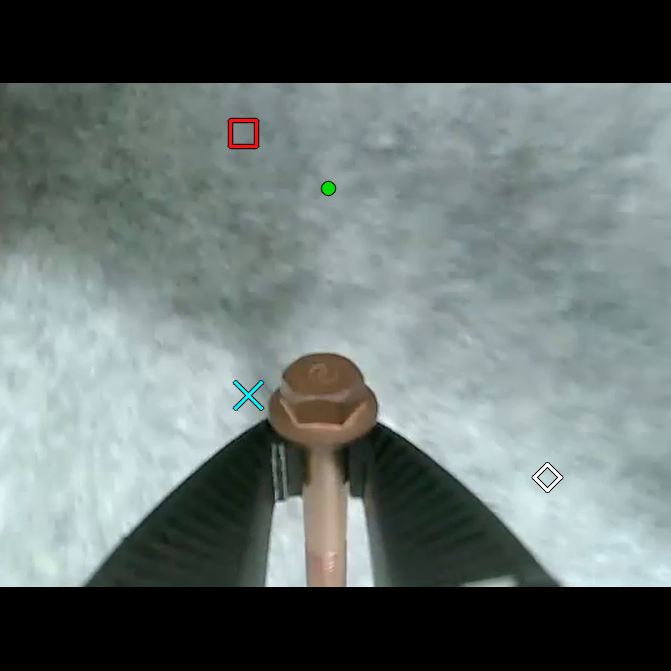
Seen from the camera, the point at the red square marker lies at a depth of 5 inches.
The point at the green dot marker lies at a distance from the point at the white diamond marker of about 5 inches.
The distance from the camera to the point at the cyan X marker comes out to 6 inches.
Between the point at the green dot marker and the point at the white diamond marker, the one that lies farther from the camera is the point at the white diamond marker.
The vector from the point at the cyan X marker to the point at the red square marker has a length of 3 inches.
